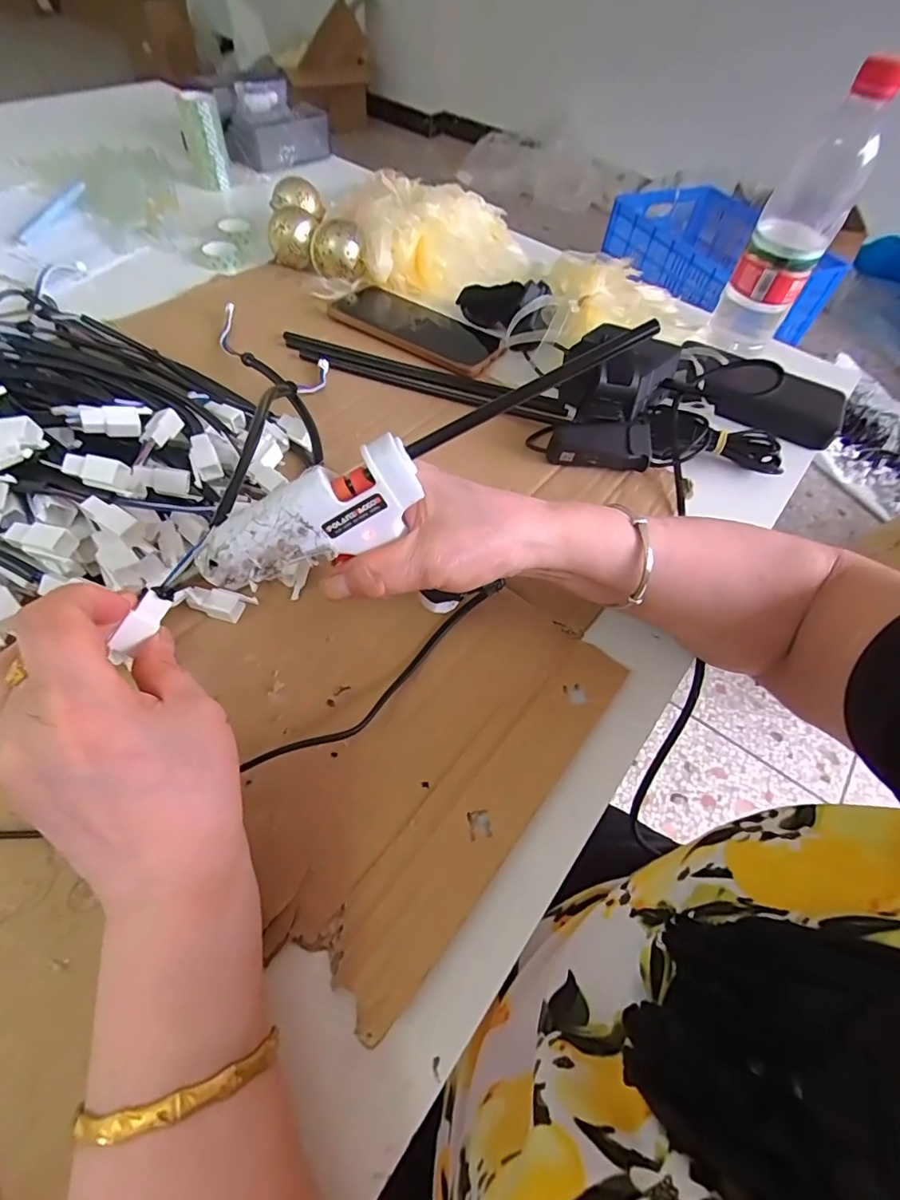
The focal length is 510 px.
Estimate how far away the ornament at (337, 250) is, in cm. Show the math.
Edge pixels: (337, 219), (337, 279)
Actual size ≈ 6.3 cm
Size in pixels = 279 - 219 = 60 px
Depth = focal length · actual size / size in pixels = 510 · 6.3 / 60 = 53.5 cm
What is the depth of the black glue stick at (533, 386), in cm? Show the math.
Edge pixels: (406, 453), (659, 323)
Actual size ≈ 12.0 cm
Size in pixels = √((659 - 406)² + (453 - 323)²) = 284 px
Depth = focal length · actual size / size in pixels = 510 · 12.0 / 284 = 21.5 cm
